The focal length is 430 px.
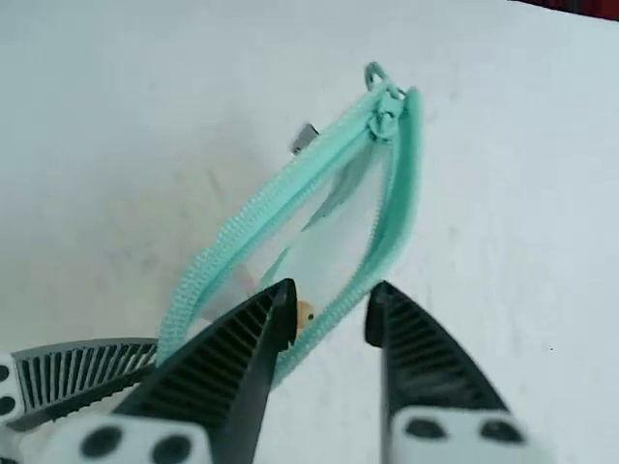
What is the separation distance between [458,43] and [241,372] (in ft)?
1.163

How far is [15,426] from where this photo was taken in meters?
0.139

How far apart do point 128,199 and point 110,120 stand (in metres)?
0.068

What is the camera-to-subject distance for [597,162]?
0.346 m

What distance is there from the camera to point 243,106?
0.349 metres

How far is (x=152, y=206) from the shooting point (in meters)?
0.329

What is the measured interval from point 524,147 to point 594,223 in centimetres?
7.8

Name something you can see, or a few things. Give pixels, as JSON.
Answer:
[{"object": "slider", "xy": [384, 101]}]

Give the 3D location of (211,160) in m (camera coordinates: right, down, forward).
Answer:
(-0.083, -0.055, 0.338)

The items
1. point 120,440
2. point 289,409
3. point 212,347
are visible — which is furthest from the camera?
point 289,409

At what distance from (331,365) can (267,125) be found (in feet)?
0.623

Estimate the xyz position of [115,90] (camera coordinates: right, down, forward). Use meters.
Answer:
(-0.162, -0.113, 0.350)

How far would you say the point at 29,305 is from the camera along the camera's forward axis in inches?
12.23

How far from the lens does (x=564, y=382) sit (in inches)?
12.20

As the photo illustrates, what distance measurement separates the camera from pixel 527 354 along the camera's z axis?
0.313m

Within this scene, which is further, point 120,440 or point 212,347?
point 212,347

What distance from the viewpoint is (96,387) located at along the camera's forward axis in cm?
14.6
